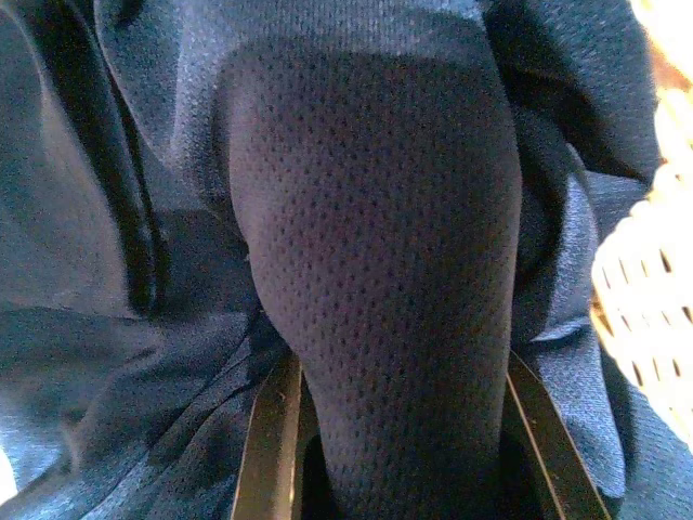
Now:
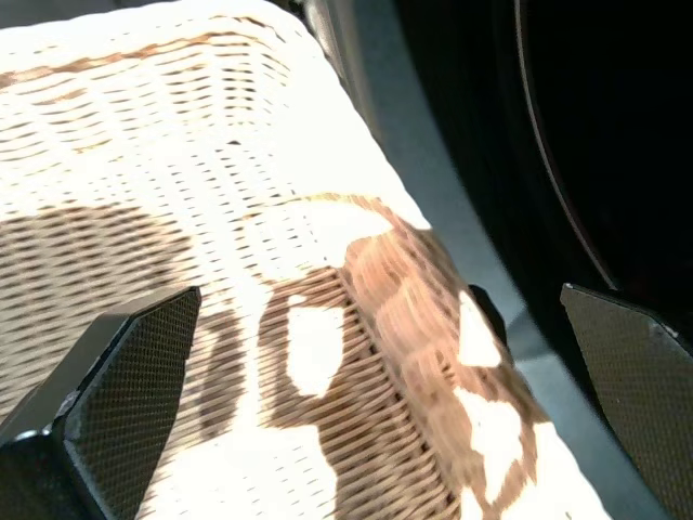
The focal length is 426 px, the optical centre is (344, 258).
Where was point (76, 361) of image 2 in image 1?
on the gripper
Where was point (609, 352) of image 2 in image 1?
on the gripper
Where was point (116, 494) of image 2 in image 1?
on the gripper
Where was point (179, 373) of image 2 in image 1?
on the gripper
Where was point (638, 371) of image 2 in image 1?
on the gripper
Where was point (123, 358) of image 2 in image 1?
on the gripper
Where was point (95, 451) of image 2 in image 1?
on the gripper
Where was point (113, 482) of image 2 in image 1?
on the gripper
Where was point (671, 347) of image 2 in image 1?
on the gripper
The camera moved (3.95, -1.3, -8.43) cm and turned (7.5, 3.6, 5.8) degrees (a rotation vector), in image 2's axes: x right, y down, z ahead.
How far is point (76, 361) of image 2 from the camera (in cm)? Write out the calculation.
In image 1: it moves with the camera, so can't triangulate
Depth by eye ≈ 6.8 cm
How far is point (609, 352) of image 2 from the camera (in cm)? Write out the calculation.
In image 1: it moves with the camera, so can't triangulate
Depth by eye ≈ 9.0 cm
